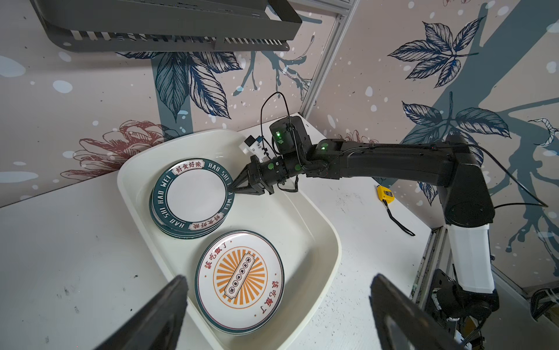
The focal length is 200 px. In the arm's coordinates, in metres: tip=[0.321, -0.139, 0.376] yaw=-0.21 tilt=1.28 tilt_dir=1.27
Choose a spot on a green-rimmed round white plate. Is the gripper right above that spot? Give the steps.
Green-rimmed round white plate: pixel (193, 197)
Spot straight below the gripper: below the image
Error right in the image ≈ -0.126 m
Error up in the image ≈ 0.274 m
Image right, in the arm's axes = (cos(yaw), sin(yaw)) = (cos(-0.21), sin(-0.21)) = (0.978, -0.208)
Image up, in the arm's axes = (-sin(yaw), cos(yaw)) = (0.208, 0.978)
Move = error right · image right + error up · image up = -0.126 · (0.978, -0.208) + 0.274 · (0.208, 0.978) = (-0.066, 0.294) m
Goal = tip + move = (0.321, -0.139) + (-0.066, 0.294) = (0.255, 0.155) m
Length of the move = √((-0.066)² + 0.294²) = 0.301 m
Lined up (within 0.02 m)? 0.301 ≥ 0.02, so no
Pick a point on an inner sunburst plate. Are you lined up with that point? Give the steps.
Inner sunburst plate: pixel (239, 271)
Spot straight below the gripper: below the image
Error right in the image ≈ 0.013 m
Error up in the image ≈ 0.127 m
Image right, in the arm's axes = (cos(yaw), sin(yaw)) = (cos(-0.21), sin(-0.21)) = (0.978, -0.208)
Image up, in the arm's axes = (-sin(yaw), cos(yaw)) = (0.208, 0.978)
Move = error right · image right + error up · image up = 0.013 · (0.978, -0.208) + 0.127 · (0.208, 0.978) = (0.039, 0.122) m
Goal = tip + move = (0.321, -0.139) + (0.039, 0.122) = (0.360, -0.017) m
Length of the move = √(0.039² + 0.122²) = 0.128 m
Lined up (within 0.02 m)? 0.128 ≥ 0.02, so no
